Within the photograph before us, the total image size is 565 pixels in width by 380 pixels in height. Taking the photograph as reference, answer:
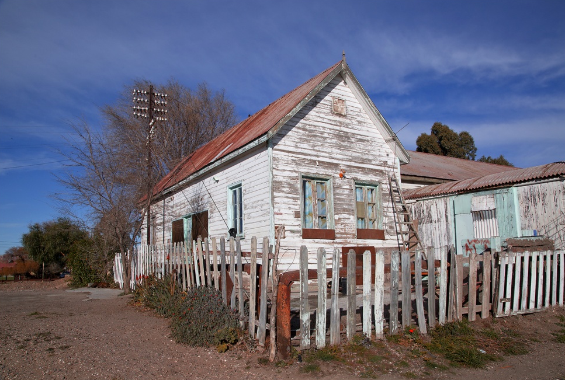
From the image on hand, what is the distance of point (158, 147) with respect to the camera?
16.6 m

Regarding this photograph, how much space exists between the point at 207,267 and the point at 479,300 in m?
4.89

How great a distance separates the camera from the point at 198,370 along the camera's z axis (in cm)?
518

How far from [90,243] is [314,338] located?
699 inches

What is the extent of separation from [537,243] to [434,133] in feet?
114

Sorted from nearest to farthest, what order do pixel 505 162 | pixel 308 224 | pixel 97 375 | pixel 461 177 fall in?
pixel 97 375
pixel 308 224
pixel 461 177
pixel 505 162

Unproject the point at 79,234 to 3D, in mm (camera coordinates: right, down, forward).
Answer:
(-13503, 2985, 28120)

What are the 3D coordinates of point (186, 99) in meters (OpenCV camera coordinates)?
(-6.76, -6.40, 29.83)

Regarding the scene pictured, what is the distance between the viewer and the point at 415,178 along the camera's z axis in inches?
739

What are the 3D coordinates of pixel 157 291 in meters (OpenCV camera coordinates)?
(-2.66, 2.16, 8.99)

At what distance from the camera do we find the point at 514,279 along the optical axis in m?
7.94

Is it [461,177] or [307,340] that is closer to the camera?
[307,340]

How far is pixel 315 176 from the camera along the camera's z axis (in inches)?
459

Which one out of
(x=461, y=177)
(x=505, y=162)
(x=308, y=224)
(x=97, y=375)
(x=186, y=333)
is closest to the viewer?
(x=97, y=375)

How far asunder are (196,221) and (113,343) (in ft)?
28.2

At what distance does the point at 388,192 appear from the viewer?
13.0 m

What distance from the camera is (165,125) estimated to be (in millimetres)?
27277

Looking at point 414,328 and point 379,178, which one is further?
point 379,178

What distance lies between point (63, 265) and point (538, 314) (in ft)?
114

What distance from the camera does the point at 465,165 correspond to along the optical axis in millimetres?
24777

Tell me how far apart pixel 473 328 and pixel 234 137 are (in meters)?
10.5

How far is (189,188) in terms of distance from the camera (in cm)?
1538
